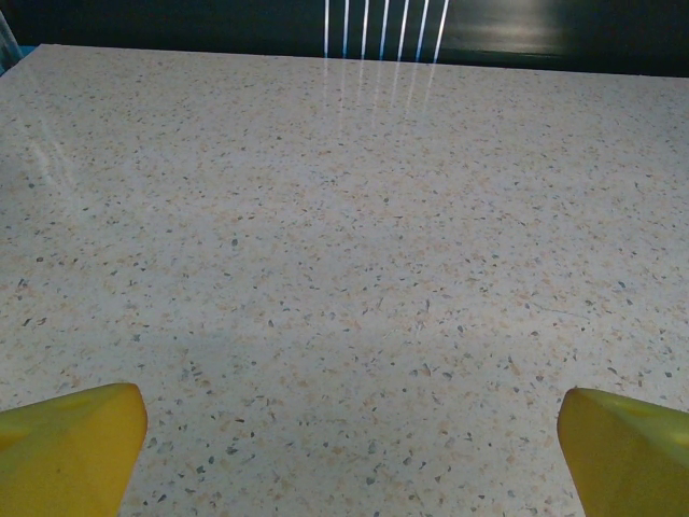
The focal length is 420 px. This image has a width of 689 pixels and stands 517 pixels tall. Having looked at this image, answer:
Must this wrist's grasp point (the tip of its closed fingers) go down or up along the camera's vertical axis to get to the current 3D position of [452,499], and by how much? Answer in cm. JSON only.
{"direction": "down", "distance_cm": 5.4}

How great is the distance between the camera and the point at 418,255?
23.1 cm

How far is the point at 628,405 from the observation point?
0.265 ft

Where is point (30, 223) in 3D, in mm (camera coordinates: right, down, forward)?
(-176, -19, 233)

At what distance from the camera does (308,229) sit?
0.790ft

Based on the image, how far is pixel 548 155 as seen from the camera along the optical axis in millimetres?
306

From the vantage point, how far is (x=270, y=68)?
38.1cm

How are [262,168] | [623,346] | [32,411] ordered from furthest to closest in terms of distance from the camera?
[262,168]
[623,346]
[32,411]

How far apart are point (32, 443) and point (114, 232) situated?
0.190 meters

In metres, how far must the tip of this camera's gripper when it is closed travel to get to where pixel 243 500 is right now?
0.084

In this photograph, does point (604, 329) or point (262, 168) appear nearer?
point (604, 329)

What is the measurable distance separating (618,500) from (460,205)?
204mm

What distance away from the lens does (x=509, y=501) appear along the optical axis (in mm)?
152

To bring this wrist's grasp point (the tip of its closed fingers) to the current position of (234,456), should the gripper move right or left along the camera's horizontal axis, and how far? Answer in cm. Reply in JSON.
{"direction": "left", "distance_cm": 4.3}

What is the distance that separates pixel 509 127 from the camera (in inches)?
13.02

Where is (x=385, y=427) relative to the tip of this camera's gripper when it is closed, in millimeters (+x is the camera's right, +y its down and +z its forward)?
(15, 34, 75)

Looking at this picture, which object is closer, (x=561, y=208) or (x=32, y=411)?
(x=32, y=411)

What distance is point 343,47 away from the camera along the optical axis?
41.9 centimetres

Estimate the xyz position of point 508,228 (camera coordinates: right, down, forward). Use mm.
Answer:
(98, -17, 250)

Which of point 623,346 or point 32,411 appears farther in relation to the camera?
point 623,346

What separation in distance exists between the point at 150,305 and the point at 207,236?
0.166ft

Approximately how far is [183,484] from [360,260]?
0.130 m

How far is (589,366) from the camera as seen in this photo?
190 mm

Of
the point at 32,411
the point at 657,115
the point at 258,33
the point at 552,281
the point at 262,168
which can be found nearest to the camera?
the point at 32,411

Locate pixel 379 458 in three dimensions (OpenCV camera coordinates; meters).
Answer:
(0.013, 0.077, 0.160)

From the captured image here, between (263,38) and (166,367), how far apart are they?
0.352 meters

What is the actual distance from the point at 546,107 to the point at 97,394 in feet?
1.269
